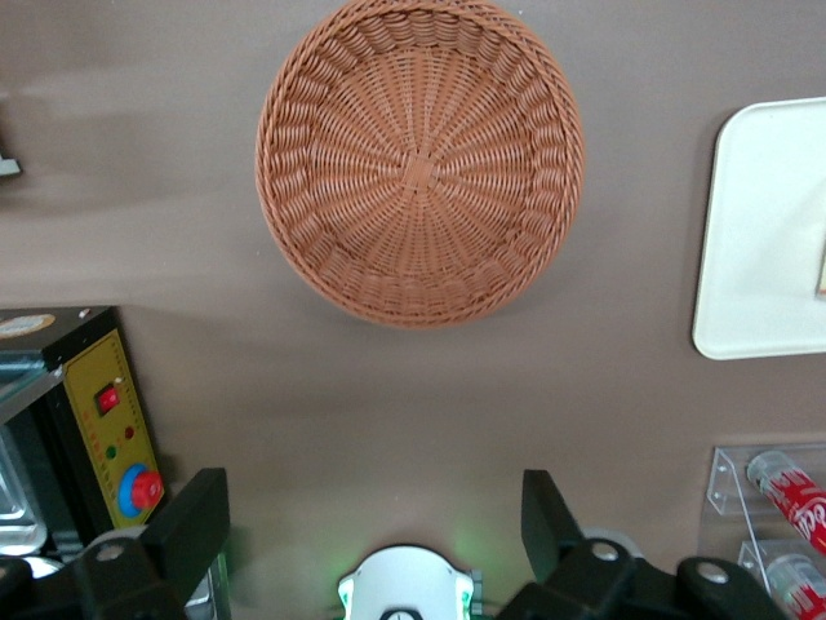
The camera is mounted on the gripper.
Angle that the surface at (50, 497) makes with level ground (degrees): 7
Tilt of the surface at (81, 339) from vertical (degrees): 1
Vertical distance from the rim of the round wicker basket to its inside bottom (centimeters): 4.7
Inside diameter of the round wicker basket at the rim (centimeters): 27.4
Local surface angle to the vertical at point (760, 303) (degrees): 90
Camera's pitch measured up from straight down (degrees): 21
